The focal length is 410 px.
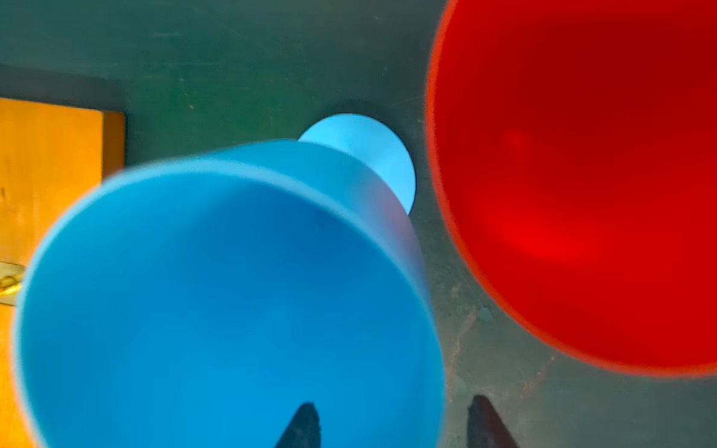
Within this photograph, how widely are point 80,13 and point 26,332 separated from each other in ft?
0.747

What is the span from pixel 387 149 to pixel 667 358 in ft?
0.562

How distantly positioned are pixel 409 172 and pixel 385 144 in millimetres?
20

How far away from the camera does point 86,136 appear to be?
0.238m

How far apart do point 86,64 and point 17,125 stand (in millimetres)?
49

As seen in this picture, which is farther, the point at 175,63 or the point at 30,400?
the point at 175,63

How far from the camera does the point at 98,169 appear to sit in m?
0.241

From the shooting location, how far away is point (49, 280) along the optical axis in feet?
0.292

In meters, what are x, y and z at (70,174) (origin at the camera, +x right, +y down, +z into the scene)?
(-0.164, -0.028, 0.244)

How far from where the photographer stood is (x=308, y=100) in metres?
0.231

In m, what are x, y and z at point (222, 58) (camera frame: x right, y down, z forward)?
(-0.077, -0.090, 0.234)

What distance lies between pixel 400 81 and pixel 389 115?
0.018 m

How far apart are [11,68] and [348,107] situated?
0.684ft

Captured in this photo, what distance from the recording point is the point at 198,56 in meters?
0.236

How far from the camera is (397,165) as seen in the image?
0.747 ft

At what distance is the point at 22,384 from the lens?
3.43 inches

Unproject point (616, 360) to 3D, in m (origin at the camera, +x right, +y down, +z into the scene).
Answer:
(0.046, 0.023, 0.072)

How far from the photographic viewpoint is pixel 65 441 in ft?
0.301

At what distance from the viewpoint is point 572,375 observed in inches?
9.42
